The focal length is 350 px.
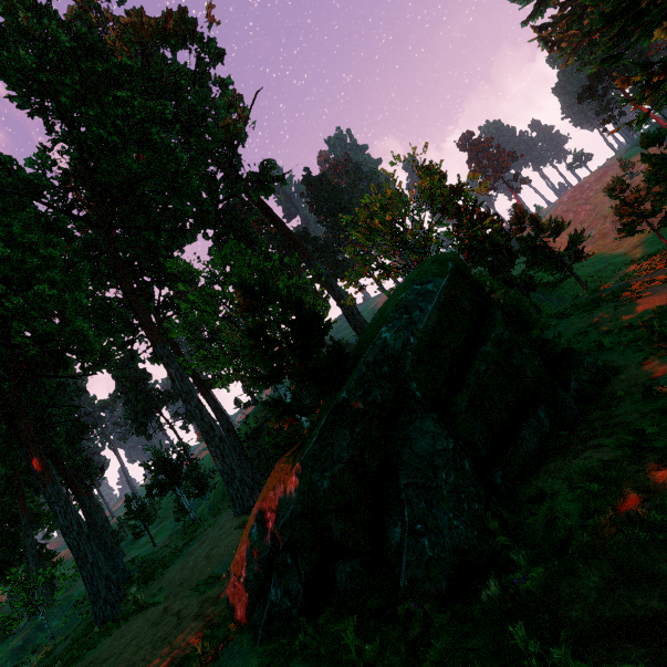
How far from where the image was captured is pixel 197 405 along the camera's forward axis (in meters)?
19.9

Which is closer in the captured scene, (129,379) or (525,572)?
(525,572)

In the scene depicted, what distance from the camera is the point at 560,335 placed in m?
8.47

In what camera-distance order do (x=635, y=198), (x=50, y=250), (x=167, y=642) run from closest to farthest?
(x=167, y=642) → (x=50, y=250) → (x=635, y=198)

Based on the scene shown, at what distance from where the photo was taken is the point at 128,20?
37630mm

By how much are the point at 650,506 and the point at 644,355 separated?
564 centimetres

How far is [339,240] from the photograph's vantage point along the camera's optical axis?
60.9 m

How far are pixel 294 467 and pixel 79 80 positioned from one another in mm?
30864

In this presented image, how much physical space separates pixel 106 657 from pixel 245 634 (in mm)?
6226

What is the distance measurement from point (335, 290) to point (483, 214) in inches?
526

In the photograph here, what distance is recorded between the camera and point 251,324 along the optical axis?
9029 millimetres

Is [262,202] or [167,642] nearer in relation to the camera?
[167,642]

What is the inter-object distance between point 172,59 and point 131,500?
4853 cm

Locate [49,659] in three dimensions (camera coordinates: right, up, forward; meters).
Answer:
(-12.06, -13.84, 15.26)

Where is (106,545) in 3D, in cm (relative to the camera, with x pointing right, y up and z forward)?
(-1375, -1286, 2175)

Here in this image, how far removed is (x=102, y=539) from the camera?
2181 centimetres

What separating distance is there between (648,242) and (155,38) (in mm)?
44587

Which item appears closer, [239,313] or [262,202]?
[239,313]

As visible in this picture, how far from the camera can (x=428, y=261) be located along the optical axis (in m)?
8.91

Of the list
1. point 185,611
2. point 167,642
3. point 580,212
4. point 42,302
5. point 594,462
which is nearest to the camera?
point 594,462

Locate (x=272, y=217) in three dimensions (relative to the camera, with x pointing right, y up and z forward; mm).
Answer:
(-5556, 10649, 32504)

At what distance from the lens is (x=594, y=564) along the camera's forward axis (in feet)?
13.2

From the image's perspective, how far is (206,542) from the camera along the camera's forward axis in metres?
16.7
